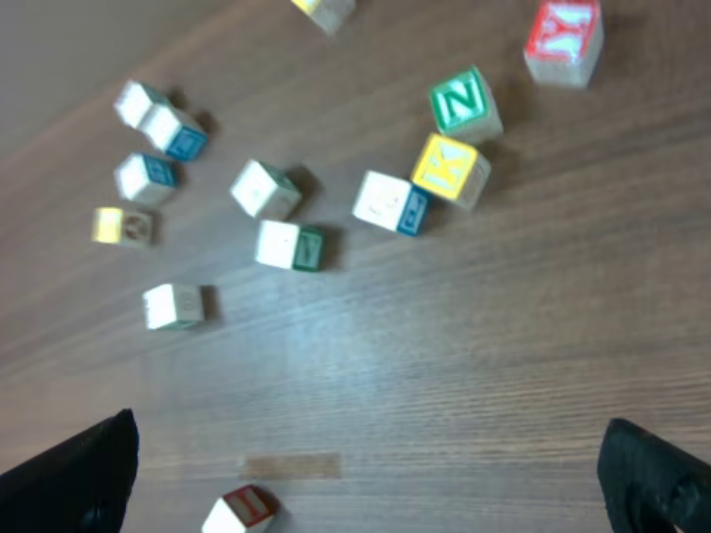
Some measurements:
[request] Report the depth value at point (342, 228). Answer in centimeters.
[reply] 33 centimetres
[request] Depth comparison between point (502, 159) and point (111, 79): which is farther?
[reply] point (111, 79)
[request] From the camera, how far is point (101, 353)? Answer in centimeters.
[reply] 46 centimetres
[request] Camera distance of point (279, 119)? Answer in centimeters.
[reply] 37 centimetres
[request] i need the depth for point (46, 122)
Answer in centimeters.
[reply] 55 centimetres
[request] Please estimate how far point (279, 119) lies from point (502, 159). Answer in centimeters.
[reply] 18 centimetres
[request] Looking at this photo, what's the depth of point (446, 169)? Answer in centimeters.
[reply] 27 centimetres
